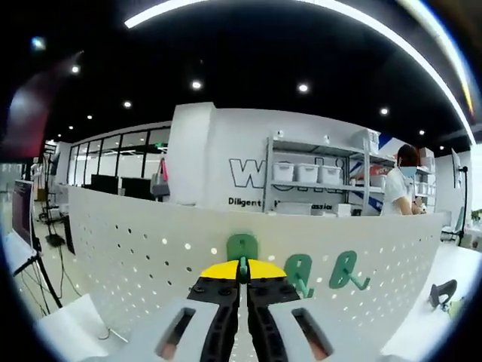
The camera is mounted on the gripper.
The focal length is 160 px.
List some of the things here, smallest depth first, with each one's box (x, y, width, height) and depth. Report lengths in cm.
- white storage bin: [319, 165, 22, 20], 190.7 cm
- white storage bin: [351, 129, 29, 26], 195.1 cm
- white storage bin: [295, 164, 24, 19], 196.8 cm
- white storage bin: [273, 162, 21, 20], 199.0 cm
- white storage bin: [276, 202, 37, 13], 215.1 cm
- metal shelf: [273, 139, 91, 18], 218.0 cm
- black monitor: [121, 177, 33, 24], 298.6 cm

